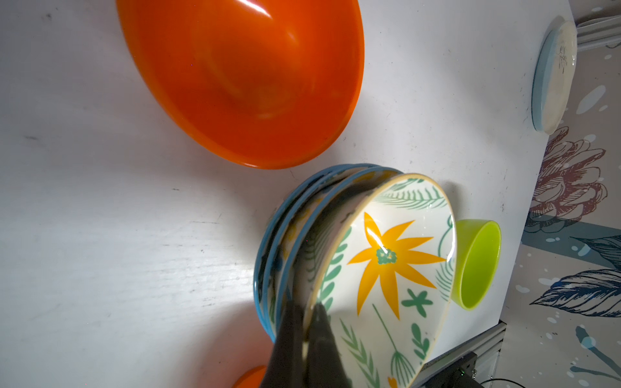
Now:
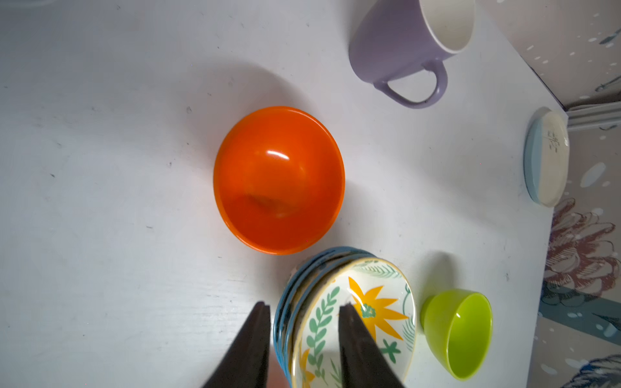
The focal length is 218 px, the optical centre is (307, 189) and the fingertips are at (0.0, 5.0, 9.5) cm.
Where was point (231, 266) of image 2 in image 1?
[196, 203]
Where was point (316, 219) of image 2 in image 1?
[320, 118]
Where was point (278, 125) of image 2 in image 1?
out of view
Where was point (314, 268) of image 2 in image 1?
[315, 192]
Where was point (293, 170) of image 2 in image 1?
[277, 36]
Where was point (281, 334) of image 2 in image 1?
[266, 291]
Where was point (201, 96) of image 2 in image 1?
out of view
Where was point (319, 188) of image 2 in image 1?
[321, 70]
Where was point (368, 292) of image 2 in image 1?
[388, 231]
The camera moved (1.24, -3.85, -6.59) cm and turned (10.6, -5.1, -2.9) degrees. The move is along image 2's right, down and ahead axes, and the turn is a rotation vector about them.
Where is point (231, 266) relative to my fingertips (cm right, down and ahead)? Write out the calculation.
Same point in image 1: (196, 203)
Lens distortion: small, but non-square pixels can throw off triangulation
Depth by eye ≈ 21.3 cm
Right of the camera ≈ -7.4 cm
Down from the camera ≈ 7.0 cm
Offset = (right, down, depth) - fingertips = (-7.4, 7.0, 21.3) - (0.0, 5.0, 9.5) = (-7.4, 2.0, 11.8) cm
Between the fingers? no
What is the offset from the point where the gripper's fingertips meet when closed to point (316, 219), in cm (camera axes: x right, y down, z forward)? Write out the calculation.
Same point in image 1: (320, 118)
Lens distortion: small, but non-square pixels can throw off triangulation
Depth by eye ≈ 20.1 cm
Right of the camera ≈ 0.9 cm
Down from the camera ≈ 2.5 cm
Offset = (right, down, depth) - fingertips = (0.9, 2.5, 20.1) - (0.0, 5.0, 9.5) = (0.9, -2.5, 10.6) cm
Between the fingers? no
